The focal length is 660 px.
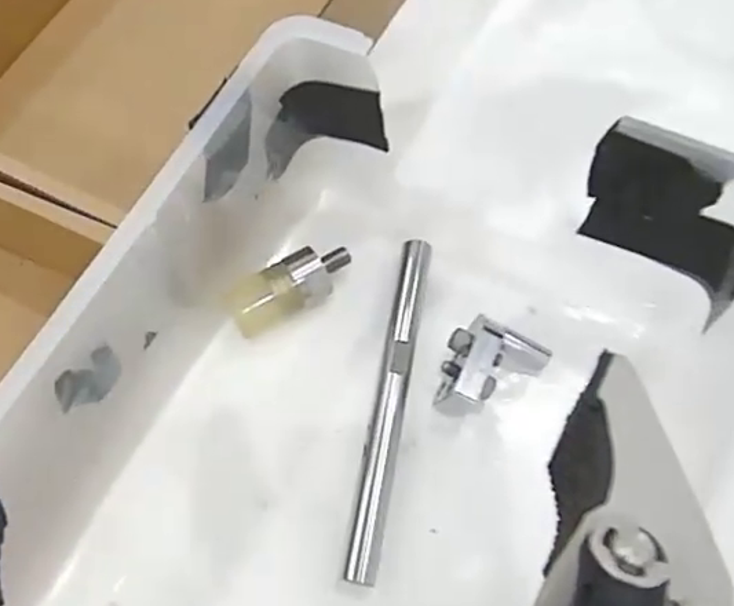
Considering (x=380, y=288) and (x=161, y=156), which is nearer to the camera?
(x=380, y=288)

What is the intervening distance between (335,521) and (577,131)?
223mm

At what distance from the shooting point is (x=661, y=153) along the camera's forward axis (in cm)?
22.8

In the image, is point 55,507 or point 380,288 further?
point 380,288

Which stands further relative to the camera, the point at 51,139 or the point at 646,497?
the point at 51,139

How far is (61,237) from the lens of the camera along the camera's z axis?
0.266 m

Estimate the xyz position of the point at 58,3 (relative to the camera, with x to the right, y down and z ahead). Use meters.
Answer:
(-0.197, -0.195, 0.401)

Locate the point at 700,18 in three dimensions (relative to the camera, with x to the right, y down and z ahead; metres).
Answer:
(0.175, -0.150, 0.378)

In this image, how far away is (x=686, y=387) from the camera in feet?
0.957

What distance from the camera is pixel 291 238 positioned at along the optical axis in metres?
0.323

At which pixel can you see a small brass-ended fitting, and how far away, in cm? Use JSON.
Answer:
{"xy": [292, 283], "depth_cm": 29.2}

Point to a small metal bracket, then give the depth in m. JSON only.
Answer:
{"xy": [488, 373], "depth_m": 0.270}

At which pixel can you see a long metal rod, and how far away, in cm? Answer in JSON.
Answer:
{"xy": [390, 408], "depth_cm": 28.1}

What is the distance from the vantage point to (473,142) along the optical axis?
1.138 feet

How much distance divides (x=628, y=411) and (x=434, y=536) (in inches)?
6.80

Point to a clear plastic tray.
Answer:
[165, 190]

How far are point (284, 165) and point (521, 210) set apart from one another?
115 mm

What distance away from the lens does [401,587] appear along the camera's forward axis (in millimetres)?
258

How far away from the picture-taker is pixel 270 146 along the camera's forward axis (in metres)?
0.285

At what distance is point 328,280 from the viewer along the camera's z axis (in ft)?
0.983

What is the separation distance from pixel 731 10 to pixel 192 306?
325mm
